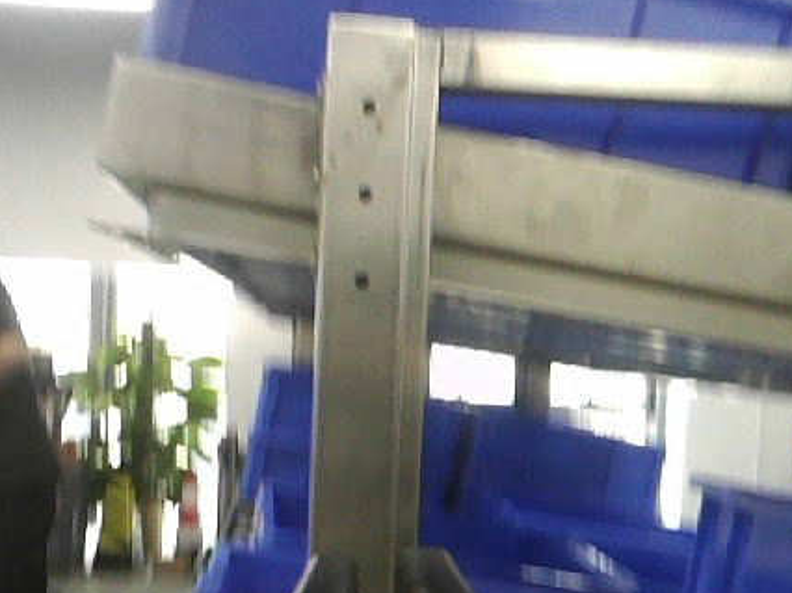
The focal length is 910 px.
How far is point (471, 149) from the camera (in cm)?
56.1
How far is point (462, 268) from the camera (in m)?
0.579
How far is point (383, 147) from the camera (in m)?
0.544
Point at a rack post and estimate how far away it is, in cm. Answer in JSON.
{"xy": [365, 259], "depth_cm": 54.3}
